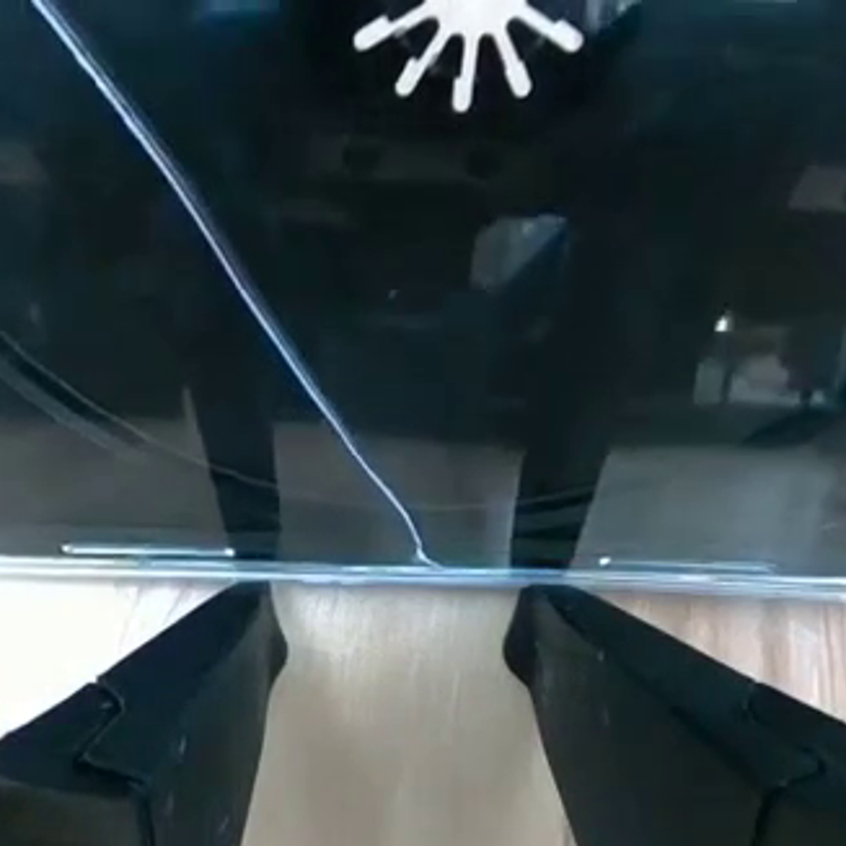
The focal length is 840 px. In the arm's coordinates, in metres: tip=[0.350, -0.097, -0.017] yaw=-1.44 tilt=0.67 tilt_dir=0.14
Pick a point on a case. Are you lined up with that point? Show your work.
Case: pixel (645, 327)
Where the gripper would land if lowered vertically: (404, 620)
Gap right in the picture ≈ 0.021 m
Gap up in the picture ≈ 0.022 m
Picture right, in the arm's axes = (cos(yaw), sin(yaw)) = (cos(-1.44), sin(-1.44)) = (0.130, -0.991)
Picture up, in the arm's axes = (-sin(yaw), cos(yaw)) = (0.991, 0.130)
Move = gap right · picture right + gap up · picture up = 0.021 · (0.130, -0.991) + 0.022 · (0.991, 0.130) = (0.025, -0.018) m
Target = tip + move = (0.350, -0.097) + (0.025, -0.018) = (0.375, -0.115) m
Length of the move = √(0.025² + (-0.018)²) = 0.031 m
Lined up (within 0.02 m)? 0.031 ≥ 0.02, so no
